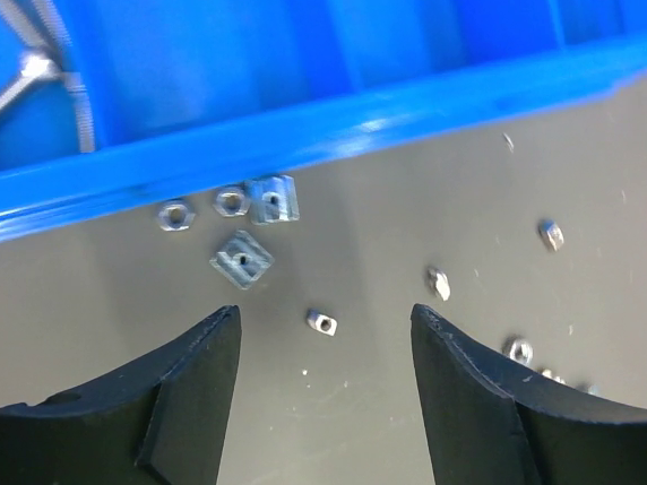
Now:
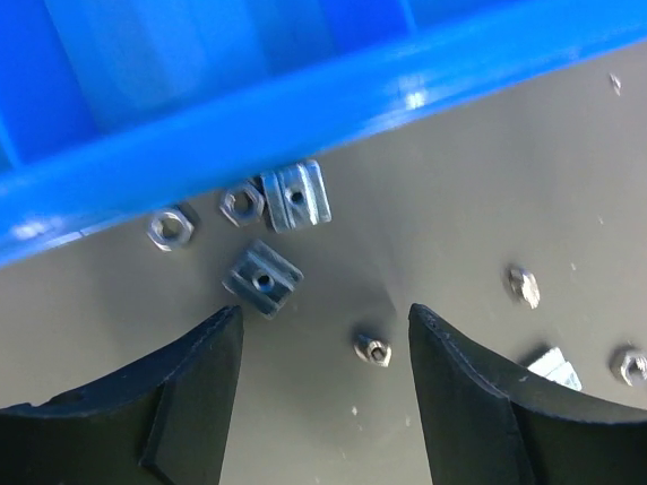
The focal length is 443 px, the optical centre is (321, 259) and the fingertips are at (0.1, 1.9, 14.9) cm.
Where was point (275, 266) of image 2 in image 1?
[252, 250]
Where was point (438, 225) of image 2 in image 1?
[377, 231]
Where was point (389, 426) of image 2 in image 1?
[332, 387]
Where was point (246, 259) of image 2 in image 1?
[231, 243]
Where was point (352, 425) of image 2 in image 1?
[301, 384]
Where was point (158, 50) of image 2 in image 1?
[178, 84]
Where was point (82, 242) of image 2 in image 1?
[98, 221]
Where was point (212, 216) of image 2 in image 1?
[207, 209]
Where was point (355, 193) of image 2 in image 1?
[317, 202]
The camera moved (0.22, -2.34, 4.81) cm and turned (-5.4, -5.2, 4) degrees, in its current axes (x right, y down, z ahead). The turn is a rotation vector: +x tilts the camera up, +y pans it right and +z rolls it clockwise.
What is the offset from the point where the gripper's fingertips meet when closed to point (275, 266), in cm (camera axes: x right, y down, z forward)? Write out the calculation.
Match in image 1: (252, 250)
Lens distortion: small
Without the rotation = (252, 250) rotated by (5.4, 5.2, -4) degrees = (291, 212)
Disparity in y = 212 − 266 = -54 px
Pixels from centre = 212 − 259 = -47 px
Depth = (focal length × move down − pixels from centre × move ahead) ÷ disparity = (443 × (-2.34) − (-47) × 4.81) ÷ (-54) = (-1036.62 − (-226.07)) ÷ (-54) = -810.55 ÷ (-54) = 15.0 cm
Right of the camera = (x − centre x) × depth ÷ focal length = (275 − 321) × 15.0 ÷ 443 = -1.6 cm
Down from the camera = (y − centre y) × depth ÷ focal length = (266 − 259) × 15.0 ÷ 443 = 0.2 cm
Offset = (right, down, depth) − fingertips = (-1.6, 0.2, 15.0) − (0.1, 1.9, 14.9) = (-1.7, -1.7, 0.1) cm
Between the fingers? maybe
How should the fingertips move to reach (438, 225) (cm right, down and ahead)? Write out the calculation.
Match in image 1: (377, 231)
Lens distortion: small
Without the rotation = (377, 231) rotated by (5.4, 5.2, -4) degrees = (416, 183)
Disparity in y = 183 − 225 = -42 px
Pixels from centre = 183 − 259 = -76 px
Depth = (focal length × move down − pixels from centre × move ahead) ÷ disparity = (443 × (-2.34) − (-76) × 4.81) ÷ (-42) = (-1036.62 − (-365.56)) ÷ (-42) = -671.06 ÷ (-42) = 16.0 cm
Right of the camera = (x − centre x) × depth ÷ focal length = (438 − 321) × 16.0 ÷ 443 = 4.2 cm
Down from the camera = (y − centre y) × depth ÷ focal length = (225 − 259) × 16.0 ÷ 443 = -1.2 cm
Offset = (right, down, depth) − fingertips = (4.2, -1.2, 16.0) − (0.1, 1.9, 14.9) = (4.1, -3.1, 1.1) cm
Between the fingers? no
